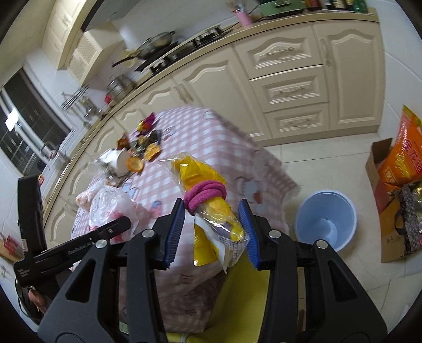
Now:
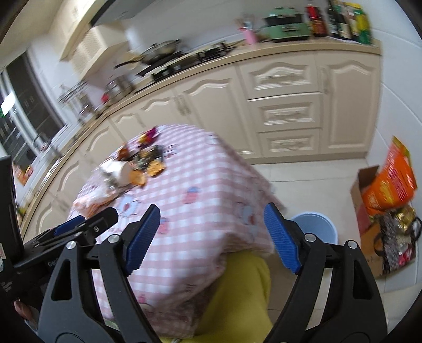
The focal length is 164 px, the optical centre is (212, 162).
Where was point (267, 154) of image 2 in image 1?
[276, 135]
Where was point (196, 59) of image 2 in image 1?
[192, 46]
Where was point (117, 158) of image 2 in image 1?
[117, 149]
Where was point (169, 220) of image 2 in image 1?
[162, 203]
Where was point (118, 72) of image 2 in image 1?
[117, 71]
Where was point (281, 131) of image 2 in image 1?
[288, 109]
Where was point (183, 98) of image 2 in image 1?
[184, 86]
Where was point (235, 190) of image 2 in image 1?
[235, 164]
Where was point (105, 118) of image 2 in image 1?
[110, 118]
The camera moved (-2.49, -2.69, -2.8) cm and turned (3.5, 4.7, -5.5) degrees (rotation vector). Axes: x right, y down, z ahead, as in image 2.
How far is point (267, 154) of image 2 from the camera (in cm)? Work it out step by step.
In image 1: (276, 135)
Lens distortion: too large to triangulate
Depth by eye ≈ 107.4 cm
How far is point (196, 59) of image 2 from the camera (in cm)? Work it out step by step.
In image 1: (192, 46)
Lens distortion: too large to triangulate
Depth by eye ≈ 98.8 cm
